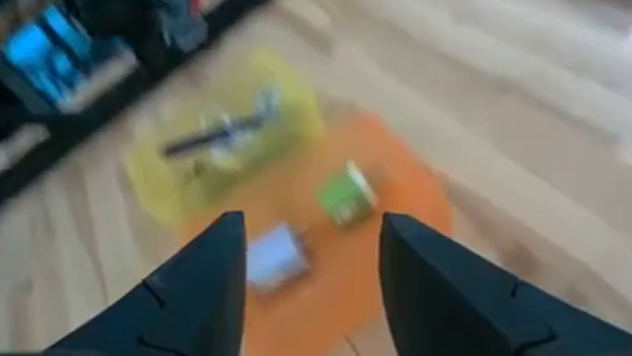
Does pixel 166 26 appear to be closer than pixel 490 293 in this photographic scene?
No

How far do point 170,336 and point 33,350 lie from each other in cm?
57.2

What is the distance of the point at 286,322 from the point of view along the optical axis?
42.8cm

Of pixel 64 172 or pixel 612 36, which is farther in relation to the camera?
pixel 64 172

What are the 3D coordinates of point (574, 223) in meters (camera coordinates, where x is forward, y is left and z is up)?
(0.378, -0.167, -0.029)

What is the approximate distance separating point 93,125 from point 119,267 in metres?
0.299

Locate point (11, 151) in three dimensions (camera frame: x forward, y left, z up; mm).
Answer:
(822, 472, 41)

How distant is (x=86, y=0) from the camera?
65.6 centimetres

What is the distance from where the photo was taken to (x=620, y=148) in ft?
1.303

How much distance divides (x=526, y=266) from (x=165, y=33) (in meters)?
0.576

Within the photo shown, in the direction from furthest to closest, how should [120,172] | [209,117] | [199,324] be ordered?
[120,172], [209,117], [199,324]

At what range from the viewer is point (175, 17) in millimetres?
753

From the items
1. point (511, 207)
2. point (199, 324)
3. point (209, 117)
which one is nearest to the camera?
point (199, 324)

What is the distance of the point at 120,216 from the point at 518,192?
1.389 ft

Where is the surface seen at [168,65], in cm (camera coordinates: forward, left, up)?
(77.6, 21.1, 16.1)

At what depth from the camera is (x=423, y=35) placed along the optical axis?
57.7 centimetres

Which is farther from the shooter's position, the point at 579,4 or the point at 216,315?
the point at 579,4

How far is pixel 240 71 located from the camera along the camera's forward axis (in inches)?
24.62

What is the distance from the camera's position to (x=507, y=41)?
0.514 meters

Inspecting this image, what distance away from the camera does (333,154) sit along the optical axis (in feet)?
1.722

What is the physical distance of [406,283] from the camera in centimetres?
9.5

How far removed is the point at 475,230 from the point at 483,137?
87mm

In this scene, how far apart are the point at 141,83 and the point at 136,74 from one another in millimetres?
25
